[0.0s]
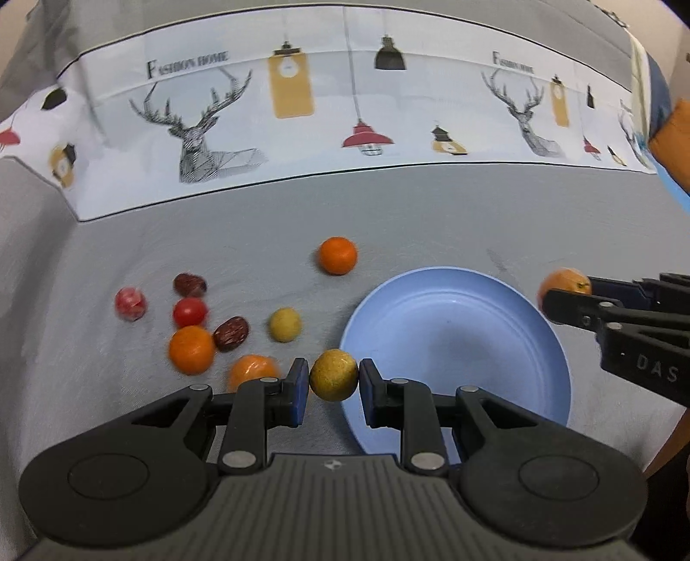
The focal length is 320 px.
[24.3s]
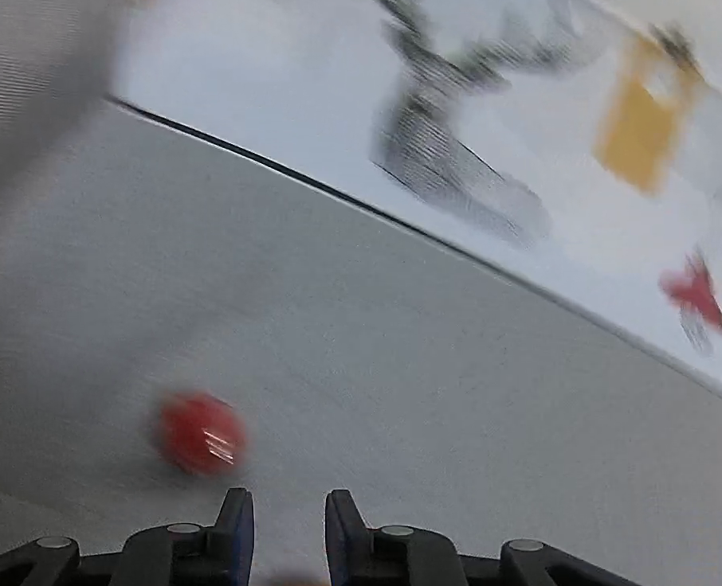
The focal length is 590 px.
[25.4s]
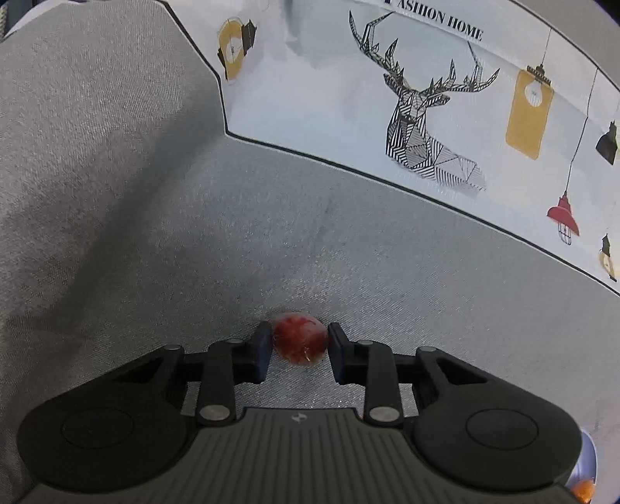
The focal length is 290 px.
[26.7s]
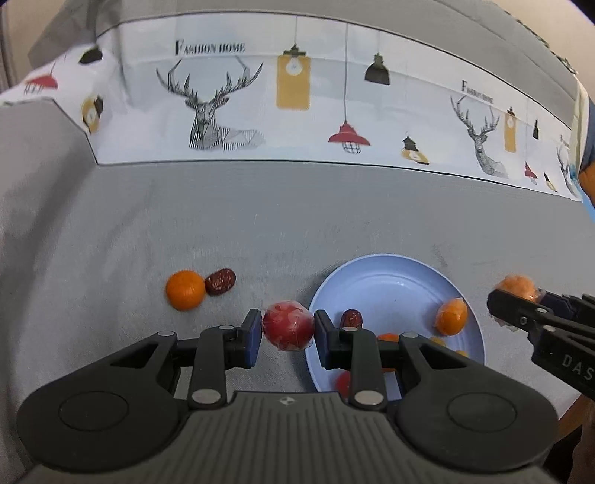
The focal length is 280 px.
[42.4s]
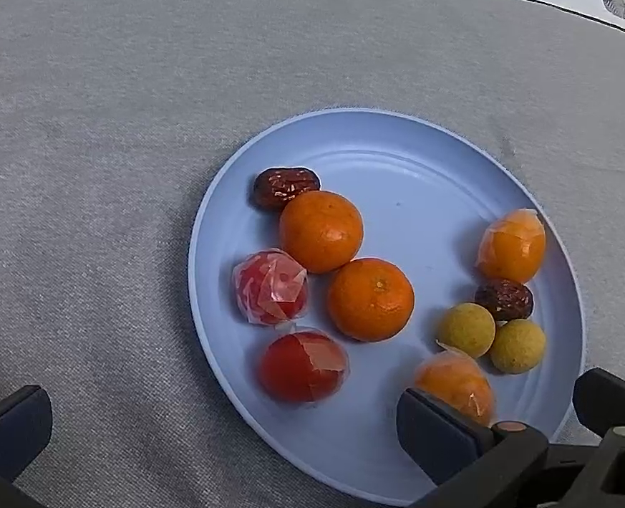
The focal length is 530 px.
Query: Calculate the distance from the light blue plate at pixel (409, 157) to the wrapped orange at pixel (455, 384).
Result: Approx. 13.6 centimeters
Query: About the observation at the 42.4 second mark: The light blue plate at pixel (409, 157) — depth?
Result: Approx. 29.5 centimeters
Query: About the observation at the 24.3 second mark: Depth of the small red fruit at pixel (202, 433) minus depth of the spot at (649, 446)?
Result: Approx. -12.4 centimeters
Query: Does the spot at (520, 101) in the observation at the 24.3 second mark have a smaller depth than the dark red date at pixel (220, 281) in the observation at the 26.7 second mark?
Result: No
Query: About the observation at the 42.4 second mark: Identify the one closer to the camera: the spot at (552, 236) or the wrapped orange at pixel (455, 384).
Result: The wrapped orange at pixel (455, 384)
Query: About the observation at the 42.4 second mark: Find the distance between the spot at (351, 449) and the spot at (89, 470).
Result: Approx. 10.5 centimeters
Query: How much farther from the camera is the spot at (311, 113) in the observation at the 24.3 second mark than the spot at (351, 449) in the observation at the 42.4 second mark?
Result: 14.1 centimeters
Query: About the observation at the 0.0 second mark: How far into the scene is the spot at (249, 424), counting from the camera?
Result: Approx. 7.6 centimeters
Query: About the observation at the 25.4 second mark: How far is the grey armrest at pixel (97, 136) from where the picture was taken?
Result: Approx. 10.3 centimeters
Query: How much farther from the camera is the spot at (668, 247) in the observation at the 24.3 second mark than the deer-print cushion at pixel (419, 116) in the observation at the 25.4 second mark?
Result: 14.1 centimeters
